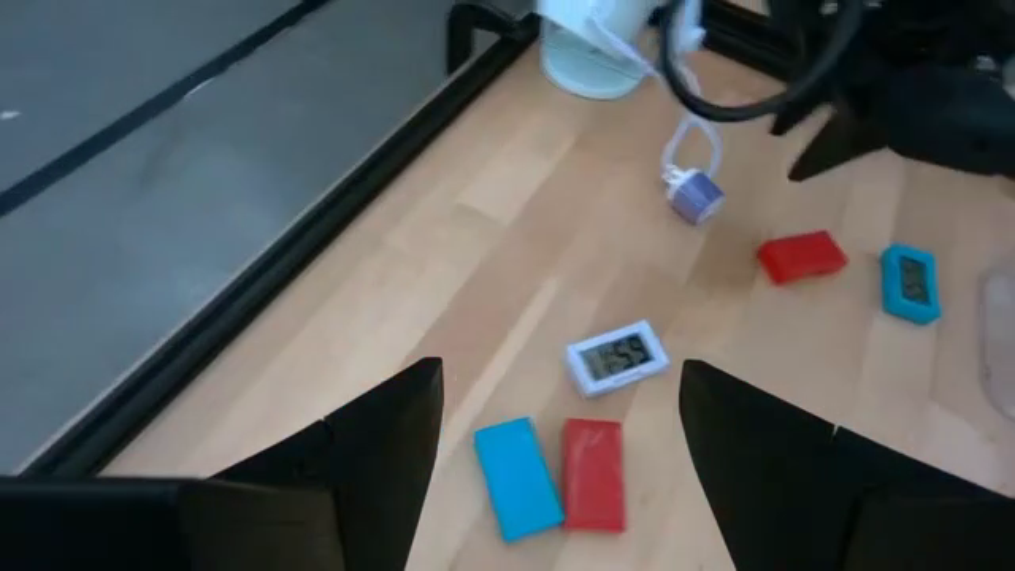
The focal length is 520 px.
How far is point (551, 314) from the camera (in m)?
0.369
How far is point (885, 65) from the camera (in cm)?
25.9
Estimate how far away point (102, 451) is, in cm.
27.8
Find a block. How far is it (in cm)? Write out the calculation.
Pixel: (513, 462)
Edge pixels: (499, 425), (535, 531)
Size in the image = sqrt((535 - 499)**2 + (531 - 425)**2) = 112 px
Real size ~ 6.1 cm
Distance from the camera = focal length * real size / size in the image = 520 * 6.1 / 112 = 28.3 cm
